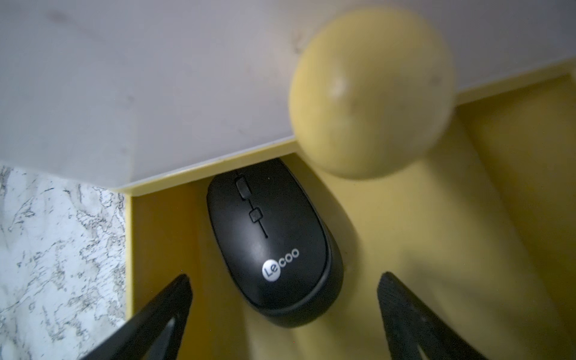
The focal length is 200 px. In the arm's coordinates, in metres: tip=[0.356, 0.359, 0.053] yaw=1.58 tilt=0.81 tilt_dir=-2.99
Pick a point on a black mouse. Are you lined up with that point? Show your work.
Black mouse: pixel (280, 253)
Where the gripper would land, going straight down: (283, 288)
Gap right in the picture: about -0.002 m
Gap up in the picture: about 0.015 m
Picture right, in the arm's axes = (cos(yaw), sin(yaw)) = (cos(1.58), sin(1.58)) = (-0.009, 1.000)
Picture up, in the arm's axes = (-sin(yaw), cos(yaw)) = (-1.000, -0.009)
Move = gap right * picture right + gap up * picture up = -0.002 * (-0.009, 1.000) + 0.015 * (-1.000, -0.009) = (-0.015, -0.002) m
Target = tip + move = (0.356, 0.359) + (-0.015, -0.002) = (0.341, 0.357) m
Length of the move = sqrt((-0.015)^2 + (-0.002)^2) = 0.015 m
Lined up (within 0.02 m)? 0.015 < 0.02, so yes
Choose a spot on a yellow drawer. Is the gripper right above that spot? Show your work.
Yellow drawer: pixel (424, 223)
Where the gripper would land, going straight down: (283, 288)
Gap right in the picture: about 0.083 m
Gap up in the picture: about 0.031 m
Picture right, in the arm's axes = (cos(yaw), sin(yaw)) = (cos(1.58), sin(1.58)) = (-0.009, 1.000)
Picture up, in the arm's axes = (-sin(yaw), cos(yaw)) = (-1.000, -0.009)
Move = gap right * picture right + gap up * picture up = 0.083 * (-0.009, 1.000) + 0.031 * (-1.000, -0.009) = (-0.032, 0.083) m
Target = tip + move = (0.356, 0.359) + (-0.032, 0.083) = (0.324, 0.442) m
Length of the move = sqrt((-0.032)^2 + 0.083^2) = 0.089 m
Lined up (within 0.02 m)? 0.089 >= 0.02, so no
